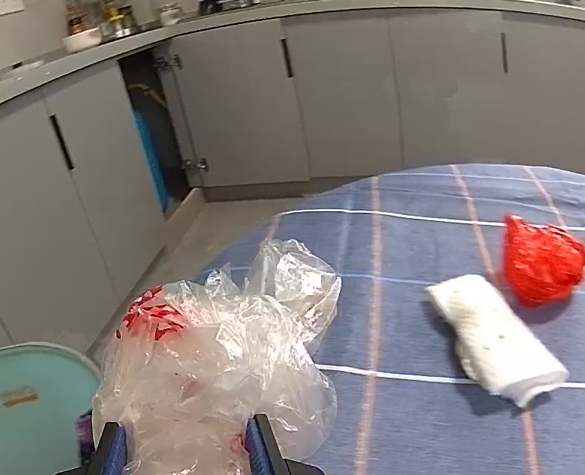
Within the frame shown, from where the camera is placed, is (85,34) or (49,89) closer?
(49,89)

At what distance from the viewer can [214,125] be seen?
1.824 meters

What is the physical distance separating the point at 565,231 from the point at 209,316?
14.51 inches

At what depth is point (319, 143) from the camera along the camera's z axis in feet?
5.947

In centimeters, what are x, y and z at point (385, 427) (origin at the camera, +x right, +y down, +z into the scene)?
(5.1, 9.3, 21.9)

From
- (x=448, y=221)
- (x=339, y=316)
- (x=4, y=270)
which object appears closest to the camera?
(x=339, y=316)

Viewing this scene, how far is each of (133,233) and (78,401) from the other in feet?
3.554

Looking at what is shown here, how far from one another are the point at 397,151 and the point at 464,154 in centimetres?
27.3

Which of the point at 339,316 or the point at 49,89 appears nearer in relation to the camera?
the point at 339,316

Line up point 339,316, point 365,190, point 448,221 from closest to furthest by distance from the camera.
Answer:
1. point 339,316
2. point 448,221
3. point 365,190

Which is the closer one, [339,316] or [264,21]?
[339,316]

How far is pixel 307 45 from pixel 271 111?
0.304 meters

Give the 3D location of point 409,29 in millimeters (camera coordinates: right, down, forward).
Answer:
(457, -754, 1531)

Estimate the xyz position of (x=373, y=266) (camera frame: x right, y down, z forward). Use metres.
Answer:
(0.062, 0.020, 0.346)

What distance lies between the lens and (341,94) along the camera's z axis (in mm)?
1701

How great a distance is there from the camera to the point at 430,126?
1.702 m

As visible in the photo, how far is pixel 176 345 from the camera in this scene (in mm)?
117

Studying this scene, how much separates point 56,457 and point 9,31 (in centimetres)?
177.9

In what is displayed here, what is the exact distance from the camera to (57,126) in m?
1.004

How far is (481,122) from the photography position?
5.413ft

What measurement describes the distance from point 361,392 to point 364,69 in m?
1.583

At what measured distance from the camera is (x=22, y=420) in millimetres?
342

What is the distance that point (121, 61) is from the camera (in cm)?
164.2
